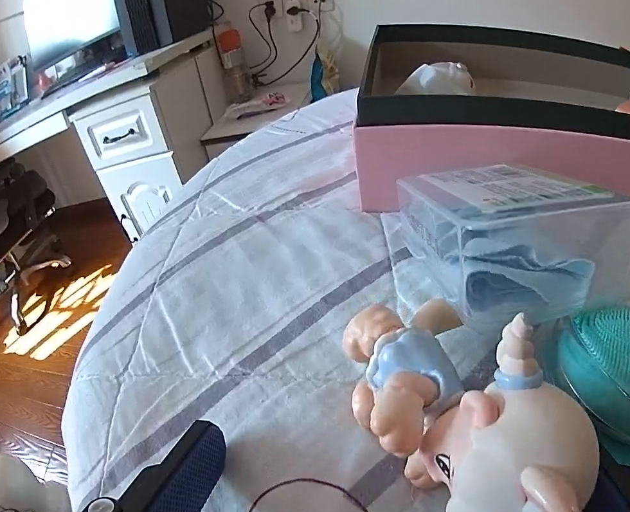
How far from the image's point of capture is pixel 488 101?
0.149 meters

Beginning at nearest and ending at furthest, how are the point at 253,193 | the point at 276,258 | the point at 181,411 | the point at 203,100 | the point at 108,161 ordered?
the point at 181,411 < the point at 276,258 < the point at 253,193 < the point at 108,161 < the point at 203,100

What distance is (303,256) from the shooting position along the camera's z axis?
171 millimetres

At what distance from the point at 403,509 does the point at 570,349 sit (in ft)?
0.208

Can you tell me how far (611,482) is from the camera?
0.193ft

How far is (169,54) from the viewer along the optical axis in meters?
0.907

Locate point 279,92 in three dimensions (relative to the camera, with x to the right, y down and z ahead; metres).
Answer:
(-0.129, -0.533, 1.216)

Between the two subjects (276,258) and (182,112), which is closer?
(276,258)

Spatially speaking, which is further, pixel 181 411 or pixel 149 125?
pixel 149 125

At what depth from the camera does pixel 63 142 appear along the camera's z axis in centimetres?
163.9

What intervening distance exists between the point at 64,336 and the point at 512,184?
1.528m

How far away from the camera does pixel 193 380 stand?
0.132 meters

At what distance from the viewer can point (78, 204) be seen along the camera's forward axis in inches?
74.80

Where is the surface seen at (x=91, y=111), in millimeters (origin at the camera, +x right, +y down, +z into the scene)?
(-616, -402, 902)

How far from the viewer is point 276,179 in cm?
22.8

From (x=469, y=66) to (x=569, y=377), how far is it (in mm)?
340

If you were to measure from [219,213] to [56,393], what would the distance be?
1236mm

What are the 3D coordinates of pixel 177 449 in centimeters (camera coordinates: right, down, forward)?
(-3.8, 4.9, 9.2)

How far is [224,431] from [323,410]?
0.033 m

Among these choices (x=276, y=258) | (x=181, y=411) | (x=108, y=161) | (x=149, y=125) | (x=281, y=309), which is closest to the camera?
(x=181, y=411)

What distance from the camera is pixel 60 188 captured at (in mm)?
1840

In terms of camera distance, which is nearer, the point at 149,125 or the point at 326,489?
the point at 326,489

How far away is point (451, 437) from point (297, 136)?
0.781 feet
